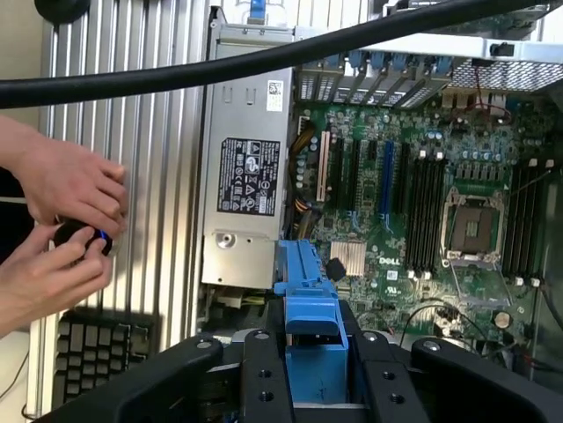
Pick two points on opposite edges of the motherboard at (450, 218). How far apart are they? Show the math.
True span ≈ 31.8 cm
Edge pixels: (294, 217), (541, 220)
Span in pixels = sqrt((541 - 294)^2 + (220 - 217)^2) = 247 px
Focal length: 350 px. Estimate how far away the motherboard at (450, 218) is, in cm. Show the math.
Depth = focal length * true span / span in pixels = 350 * 31.8 / 247 = 45.1 cm
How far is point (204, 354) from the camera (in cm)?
9.7
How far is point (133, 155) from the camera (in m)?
0.471
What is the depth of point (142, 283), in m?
0.484
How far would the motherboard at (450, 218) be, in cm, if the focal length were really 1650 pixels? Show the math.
Depth = focal length * true span / span in pixels = 1650 * 31.8 / 247 = 212.4 cm
